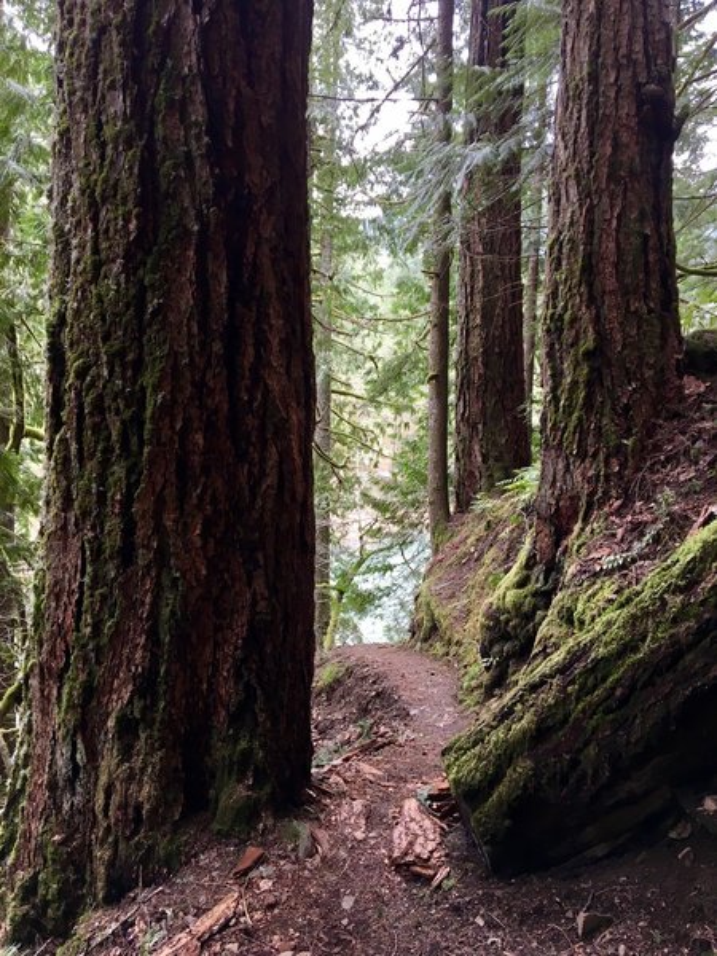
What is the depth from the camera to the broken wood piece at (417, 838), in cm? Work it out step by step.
Edges: (416, 798), (416, 876)
Real size parallel to the image plane ~ 30.1 cm
Size in the image = 876 - 798 = 78 px
Focal length ~ 650 px
Depth = focal length * real size / size in the image = 650 * 30.1 / 78 = 250.8 cm
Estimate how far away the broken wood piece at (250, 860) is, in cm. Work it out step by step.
Edges: (259, 846), (237, 878)
Real size parallel to the image plane ~ 13.8 cm
Size in the image = sqrt((259 - 237)**2 + (878 - 846)**2) = 39 px
Depth = focal length * real size / size in the image = 650 * 13.8 / 39 = 230.0 cm
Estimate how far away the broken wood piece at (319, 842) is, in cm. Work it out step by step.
Edges: (315, 826), (327, 856)
Real size parallel to the image plane ~ 12.4 cm
Size in the image = sqrt((327 - 315)**2 + (856 - 826)**2) = 32 px
Depth = focal length * real size / size in the image = 650 * 12.4 / 32 = 251.9 cm
